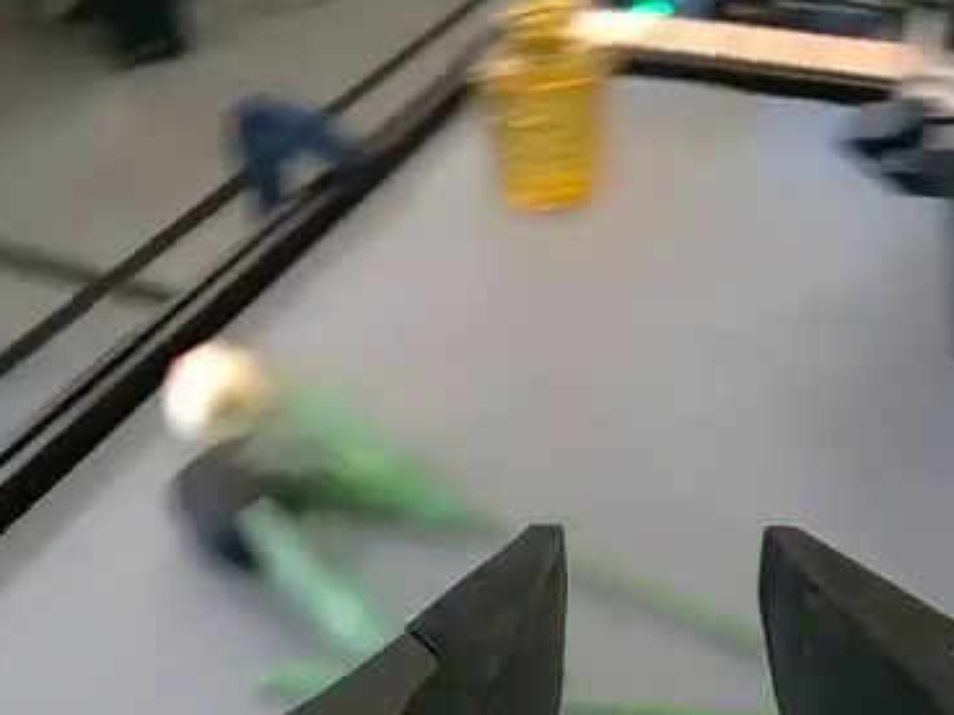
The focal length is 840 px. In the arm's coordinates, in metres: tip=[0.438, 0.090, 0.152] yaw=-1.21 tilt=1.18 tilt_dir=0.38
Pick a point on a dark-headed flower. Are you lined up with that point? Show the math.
Dark-headed flower: pixel (226, 501)
Where the gripper would land, going straight down: below the image
Offset right in the image ≈ -0.144 m
Offset up in the image ≈ 0.128 m
Image right, in the arm's axes = (cos(yaw), sin(yaw)) = (cos(-1.21), sin(-1.21)) = (0.353, -0.936)
Image up, in the arm's axes = (-sin(yaw), cos(yaw)) = (0.936, 0.353)
Move = offset right * image right + offset up * image up = -0.144 * (0.353, -0.936) + 0.128 * (0.936, 0.353) = (0.069, 0.180) m
New position = tip + move = (0.438, 0.090) + (0.069, 0.180) = (0.507, 0.270) m
Distance to move = sqrt(0.069^2 + 0.180^2) = 0.193 m
Lined up (within 0.02 m)? 0.193 >= 0.02, so no
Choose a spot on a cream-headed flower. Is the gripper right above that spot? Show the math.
Cream-headed flower: pixel (219, 384)
Where the gripper would land, going straight down: below the image
Offset right in the image ≈ -0.168 m
Offset up in the image ≈ 0.190 m
Image right, in the arm's axes = (cos(yaw), sin(yaw)) = (cos(-1.21), sin(-1.21)) = (0.353, -0.936)
Image up, in the arm's axes = (-sin(yaw), cos(yaw)) = (0.936, 0.353)
Move = offset right * image right + offset up * image up = -0.168 * (0.353, -0.936) + 0.190 * (0.936, 0.353) = (0.119, 0.224) m
New position = tip + move = (0.438, 0.090) + (0.119, 0.224) = (0.557, 0.314) m
Distance to move = sqrt(0.119^2 + 0.224^2) = 0.254 m
Lined up (within 0.02 m)? 0.254 >= 0.02, so no
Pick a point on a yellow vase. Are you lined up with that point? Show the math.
Yellow vase: pixel (548, 102)
Where the gripper would land, going straight down: below the image
Offset right in the image ≈ -0.039 m
Offset up in the image ≈ 0.363 m
Image right, in the arm's axes = (cos(yaw), sin(yaw)) = (cos(-1.21), sin(-1.21)) = (0.353, -0.936)
Image up, in the arm's axes = (-sin(yaw), cos(yaw)) = (0.936, 0.353)
Move = offset right * image right + offset up * image up = -0.039 * (0.353, -0.936) + 0.363 * (0.936, 0.353) = (0.326, 0.165) m
New position = tip + move = (0.438, 0.090) + (0.326, 0.165) = (0.764, 0.255) m
Distance to move = sqrt(0.326^2 + 0.165^2) = 0.365 m
Lined up (within 0.02 m)? 0.365 >= 0.02, so no
